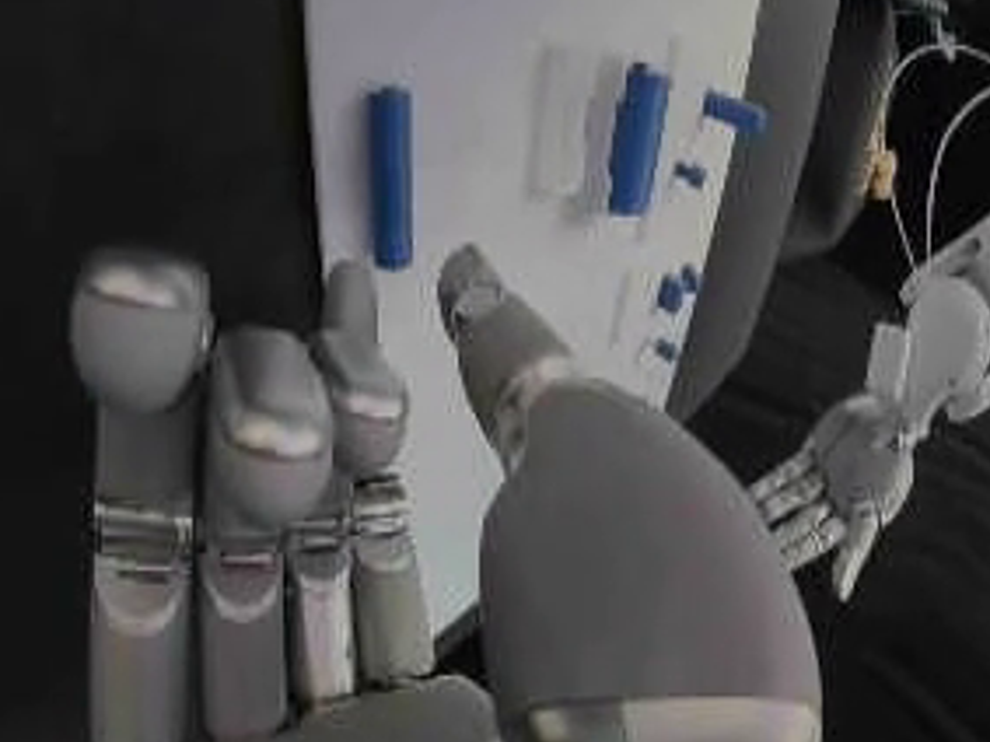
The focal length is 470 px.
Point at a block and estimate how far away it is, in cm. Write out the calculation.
Location: (638, 138)
Edge pixels: (625, 213), (649, 68)
Span in pixels = √((649 − 625)² + (213 − 68)²) = 147 px
Physical span ≈ 5.8 cm
Depth = focal length × physical span / span in pixels = 470 × 5.8 / 147 = 18.5 cm
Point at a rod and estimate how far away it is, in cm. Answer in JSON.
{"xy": [390, 180], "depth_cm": 14.5}
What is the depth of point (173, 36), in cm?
10.2
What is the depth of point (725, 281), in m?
0.486
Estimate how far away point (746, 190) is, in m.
0.416
